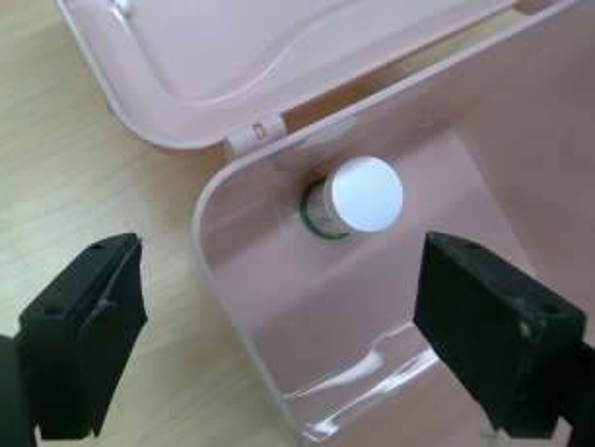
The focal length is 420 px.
After an up-down flip of the picture, where would the round white cap at (364, 189) sit relative to the lid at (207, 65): right or left?
Right
With the photo rotated by two full turns, is the lid to the left or right of the round white cap at (364, 189)?
Left
